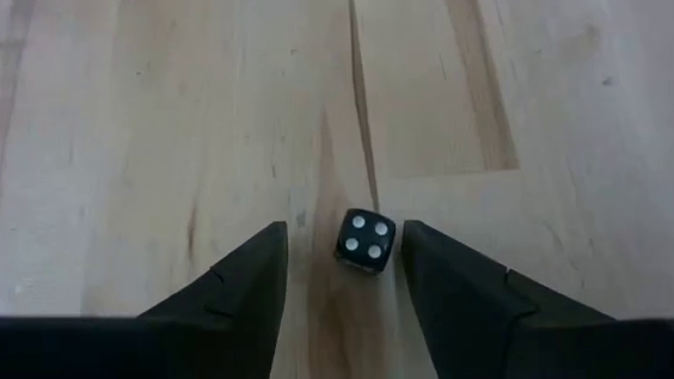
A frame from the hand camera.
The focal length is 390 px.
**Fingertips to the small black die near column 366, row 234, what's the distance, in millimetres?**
9

